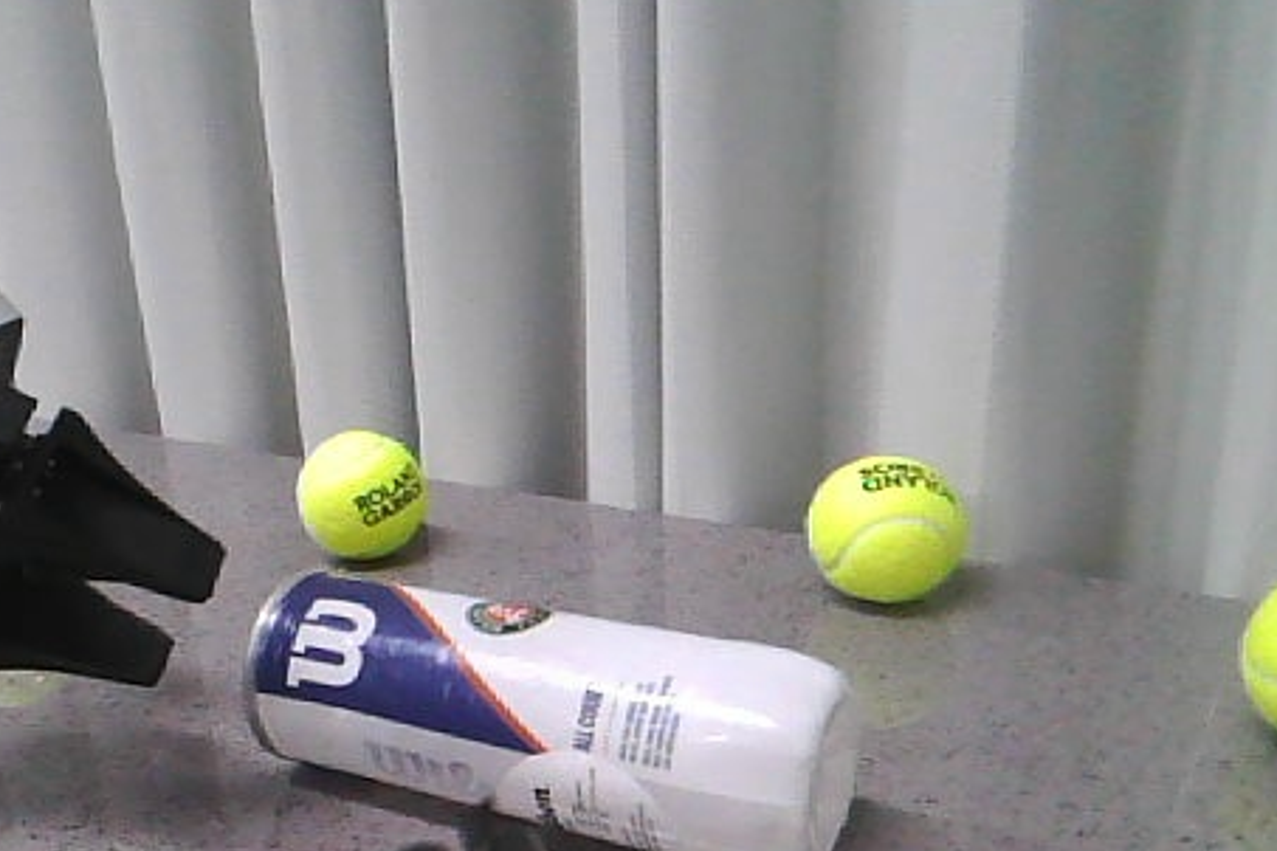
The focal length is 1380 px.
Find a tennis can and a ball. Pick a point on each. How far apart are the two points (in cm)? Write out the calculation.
Tennis can: at (692, 748), depth ≈ 42.4 cm
Ball: at (886, 519), depth ≈ 59.9 cm
Offset in the image plane ≈ 13.7 cm
Depth offset = 59.9 - 42.4 = 17.5 cm
Straight-line distance = √(offset in the image plane² + depth offset²) = √(13.7² + 17.5²) = 22.2 cm
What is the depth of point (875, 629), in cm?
61.1
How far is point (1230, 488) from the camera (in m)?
0.61
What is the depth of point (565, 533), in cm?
74.4
